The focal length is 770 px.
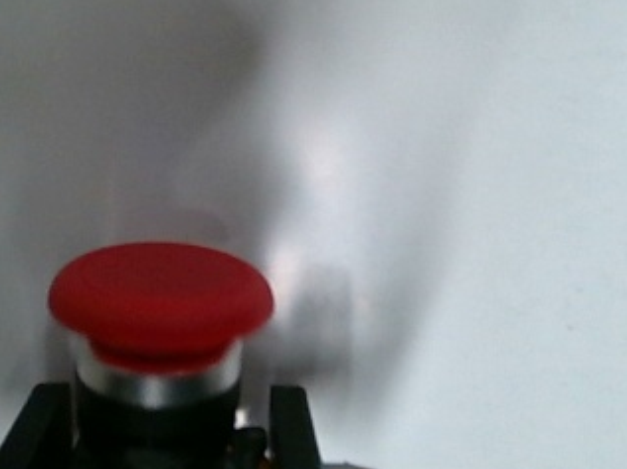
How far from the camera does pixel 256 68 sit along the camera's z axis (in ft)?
0.54

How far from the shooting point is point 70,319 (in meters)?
0.12

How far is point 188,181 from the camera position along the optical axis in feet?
0.55

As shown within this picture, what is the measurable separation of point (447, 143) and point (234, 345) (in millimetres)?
72

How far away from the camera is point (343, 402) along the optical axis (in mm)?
180

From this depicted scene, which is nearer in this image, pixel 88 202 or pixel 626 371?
pixel 88 202

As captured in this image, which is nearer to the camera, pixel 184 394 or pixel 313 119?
pixel 184 394

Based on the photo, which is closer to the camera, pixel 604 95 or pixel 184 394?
pixel 184 394

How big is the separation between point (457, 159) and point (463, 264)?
0.078 ft

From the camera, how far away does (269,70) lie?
6.53 inches

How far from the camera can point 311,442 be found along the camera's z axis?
138 millimetres

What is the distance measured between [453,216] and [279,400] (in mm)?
58

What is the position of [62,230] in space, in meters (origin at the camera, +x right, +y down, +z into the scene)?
(-0.055, -0.001, 0.164)

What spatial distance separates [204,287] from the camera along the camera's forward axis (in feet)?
0.44

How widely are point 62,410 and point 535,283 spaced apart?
4.21 inches

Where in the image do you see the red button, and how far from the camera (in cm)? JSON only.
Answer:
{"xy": [163, 291], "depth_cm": 13.0}

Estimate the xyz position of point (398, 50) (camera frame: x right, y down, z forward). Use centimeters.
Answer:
(1.9, -4.1, 16.9)

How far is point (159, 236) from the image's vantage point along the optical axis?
0.550 feet
